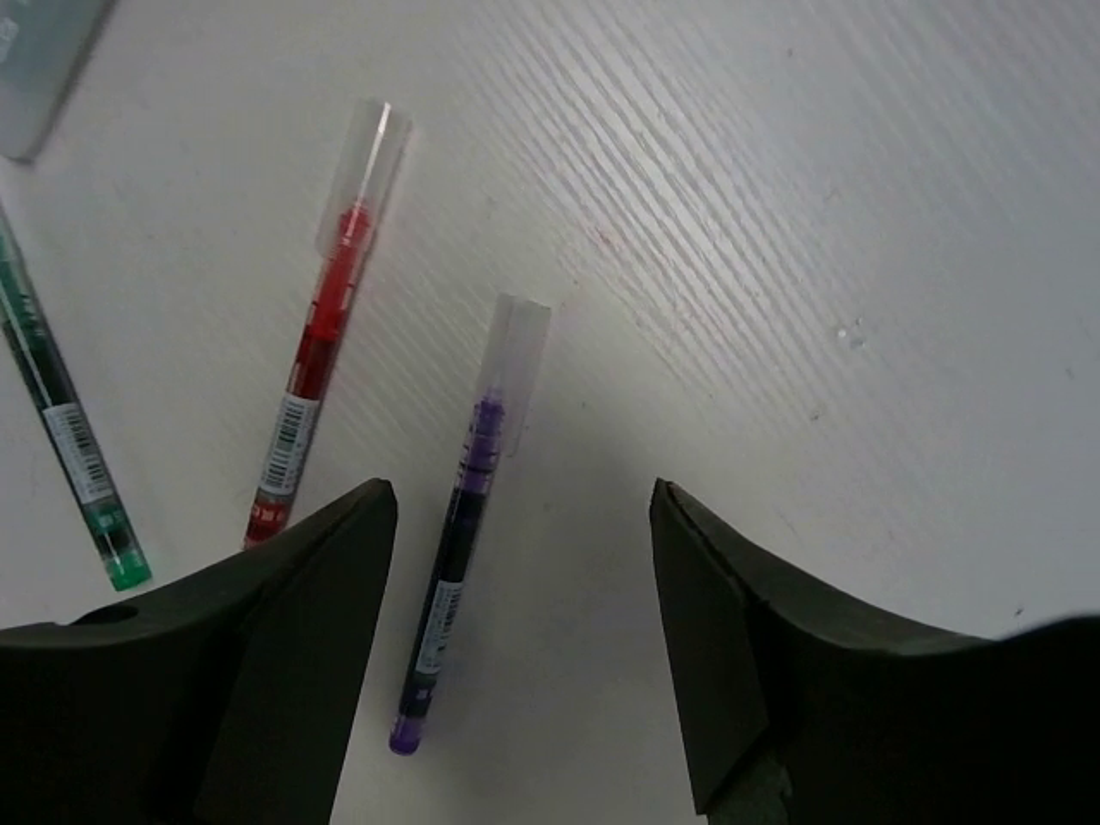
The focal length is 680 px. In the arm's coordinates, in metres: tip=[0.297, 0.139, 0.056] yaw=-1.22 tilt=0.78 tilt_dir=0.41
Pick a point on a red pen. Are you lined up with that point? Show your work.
Red pen: pixel (380, 129)
Spot straight below the gripper: (538, 462)
Offset right in the picture ≈ -0.045 m
Offset up in the picture ≈ 0.093 m
Picture right, in the arm's axes = (cos(yaw), sin(yaw)) = (cos(-1.22), sin(-1.22)) = (0.344, -0.939)
Picture up, in the arm's axes = (-sin(yaw), cos(yaw)) = (0.939, 0.344)
Move = offset right × picture right + offset up × picture up = -0.045 × (0.344, -0.939) + 0.093 × (0.939, 0.344) = (0.072, 0.074) m
Target = tip + move = (0.297, 0.139) + (0.072, 0.074) = (0.369, 0.213) m
Distance to move = √(0.072² + 0.074²) = 0.103 m
Lined up (within 0.02 m)? 0.103 ≥ 0.02, so no
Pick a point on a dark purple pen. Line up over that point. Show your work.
Dark purple pen: pixel (521, 322)
Spot straight below the gripper: (538, 462)
Offset right in the picture ≈ -0.005 m
Offset up in the picture ≈ 0.040 m
Picture right, in the arm's axes = (cos(yaw), sin(yaw)) = (cos(-1.22), sin(-1.22)) = (0.344, -0.939)
Picture up, in the arm's axes = (-sin(yaw), cos(yaw)) = (0.939, 0.344)
Move = offset right × picture right + offset up × picture up = -0.005 × (0.344, -0.939) + 0.040 × (0.939, 0.344) = (0.036, 0.018) m
Target = tip + move = (0.297, 0.139) + (0.036, 0.018) = (0.333, 0.157) m
Distance to move = √(0.036² + 0.018²) = 0.040 m
Lined up before the move (within 0.02 m)? 0.040 ≥ 0.02, so no
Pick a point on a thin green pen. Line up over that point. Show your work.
Thin green pen: pixel (28, 336)
Spot straight below the gripper: (538, 462)
Offset right in the picture ≈ -0.151 m
Offset up in the picture ≈ 0.035 m
Picture right, in the arm's axes = (cos(yaw), sin(yaw)) = (cos(-1.22), sin(-1.22)) = (0.344, -0.939)
Picture up, in the arm's axes = (-sin(yaw), cos(yaw)) = (0.939, 0.344)
Move = offset right × picture right + offset up × picture up = -0.151 × (0.344, -0.939) + 0.035 × (0.939, 0.344) = (-0.019, 0.154) m
Target = tip + move = (0.297, 0.139) + (-0.019, 0.154) = (0.278, 0.293) m
Distance to move = √((-0.019)² + 0.154²) = 0.155 m
Lined up before the move (within 0.02 m)? 0.155 ≥ 0.02, so no
